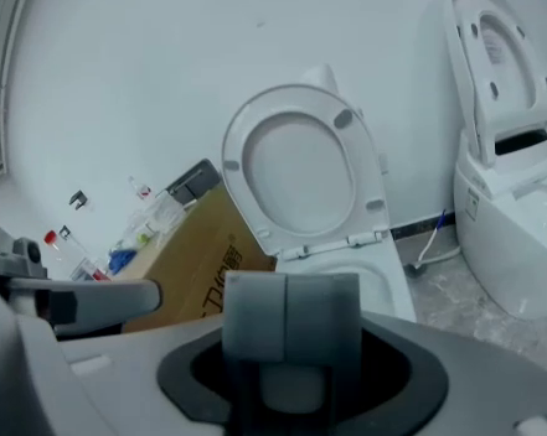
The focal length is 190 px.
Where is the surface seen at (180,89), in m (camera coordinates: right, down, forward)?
(-0.367, -0.482, 0.610)

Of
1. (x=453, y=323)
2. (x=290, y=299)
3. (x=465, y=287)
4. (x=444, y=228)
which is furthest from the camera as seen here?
(x=444, y=228)

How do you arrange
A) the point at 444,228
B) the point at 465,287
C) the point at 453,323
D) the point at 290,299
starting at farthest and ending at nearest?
the point at 444,228 → the point at 465,287 → the point at 453,323 → the point at 290,299

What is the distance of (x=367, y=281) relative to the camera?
18.40 inches

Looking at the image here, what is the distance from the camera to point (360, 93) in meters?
0.50

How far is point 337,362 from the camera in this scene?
62 mm

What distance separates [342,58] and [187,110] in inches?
22.99

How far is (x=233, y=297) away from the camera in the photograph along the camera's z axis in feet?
0.24

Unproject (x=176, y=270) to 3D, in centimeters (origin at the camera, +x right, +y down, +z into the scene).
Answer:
(-26.1, 13.9, 47.4)

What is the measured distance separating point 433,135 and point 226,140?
698 millimetres

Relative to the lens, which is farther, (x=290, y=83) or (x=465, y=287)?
(x=465, y=287)

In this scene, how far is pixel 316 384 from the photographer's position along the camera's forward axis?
0.211ft

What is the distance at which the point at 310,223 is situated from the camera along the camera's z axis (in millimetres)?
469

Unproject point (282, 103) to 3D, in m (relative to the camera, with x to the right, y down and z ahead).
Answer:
(0.012, -0.222, 0.330)

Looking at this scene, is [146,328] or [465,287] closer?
[146,328]

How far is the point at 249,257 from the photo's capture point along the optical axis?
0.77 m

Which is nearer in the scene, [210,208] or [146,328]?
[146,328]

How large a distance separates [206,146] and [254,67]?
1.162ft

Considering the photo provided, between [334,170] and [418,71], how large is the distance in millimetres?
492

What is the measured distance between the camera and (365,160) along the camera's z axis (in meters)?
0.34

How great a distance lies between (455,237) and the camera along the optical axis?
0.63 meters

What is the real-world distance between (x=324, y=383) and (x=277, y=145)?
400 millimetres

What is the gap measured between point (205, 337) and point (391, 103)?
2.404 ft
